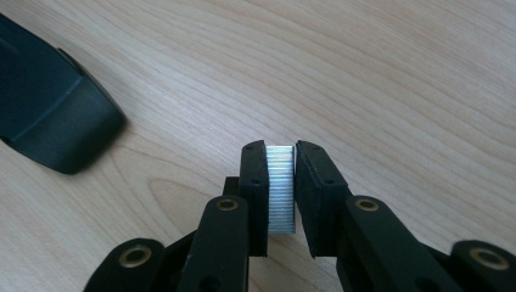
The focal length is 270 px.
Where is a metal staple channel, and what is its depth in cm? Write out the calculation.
Pixel: (280, 153)
Edges: (280, 146), (281, 232)
Size in the image = sqrt((281 - 280)^2 + (232 - 146)^2) = 86 px
Actual size ≈ 3.2 cm
Depth = focal length * actual size / size in the image = 270 * 3.2 / 86 = 10.0 cm
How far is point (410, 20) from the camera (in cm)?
15.6
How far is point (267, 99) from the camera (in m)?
0.142
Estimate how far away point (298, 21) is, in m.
0.157
